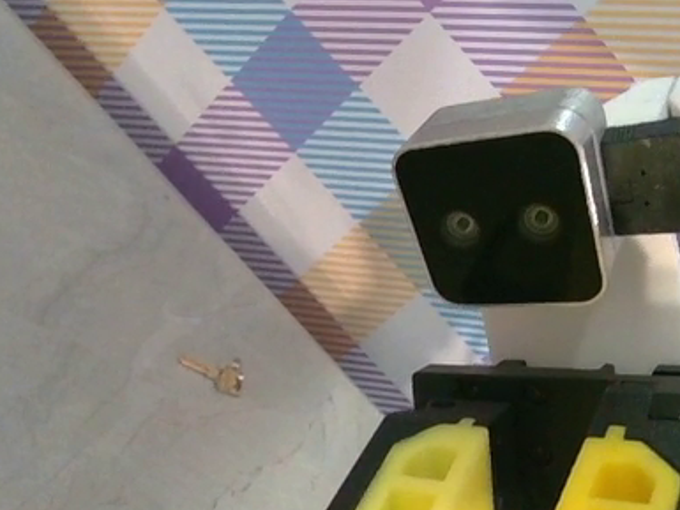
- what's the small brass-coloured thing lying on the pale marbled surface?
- a key
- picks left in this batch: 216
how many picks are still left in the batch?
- 216 picks
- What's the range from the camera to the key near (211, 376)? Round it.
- 0.50m
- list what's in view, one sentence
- A small key, a pale marbled surface, a multicoloured checked sheet, a black module with a silver rim, and yellow gripper fingers on a black mount.
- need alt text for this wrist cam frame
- A gripper with yellow fingers and a silver-edged black module above a marbled surface and a colourful diamond-patterned sheet.
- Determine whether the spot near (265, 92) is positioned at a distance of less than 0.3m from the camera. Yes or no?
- no
